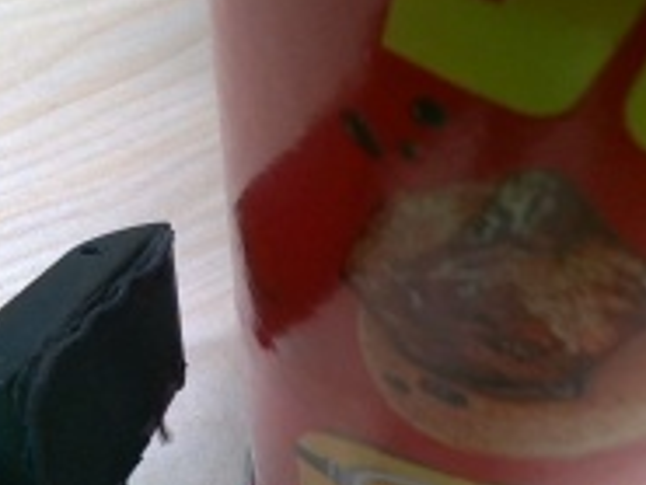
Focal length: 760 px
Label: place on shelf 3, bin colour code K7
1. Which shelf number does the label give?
Shelf 3
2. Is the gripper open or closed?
It looks open, but only one finger is clearly visible
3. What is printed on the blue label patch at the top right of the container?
The patch is yellow-green, not blue
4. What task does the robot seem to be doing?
Approaching or grasping a printed container
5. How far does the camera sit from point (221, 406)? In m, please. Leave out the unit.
0.171
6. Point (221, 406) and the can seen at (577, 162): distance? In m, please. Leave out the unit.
0.140
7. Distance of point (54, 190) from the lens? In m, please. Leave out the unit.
0.204
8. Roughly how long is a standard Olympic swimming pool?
50 metres
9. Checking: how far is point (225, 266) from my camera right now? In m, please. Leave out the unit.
0.192
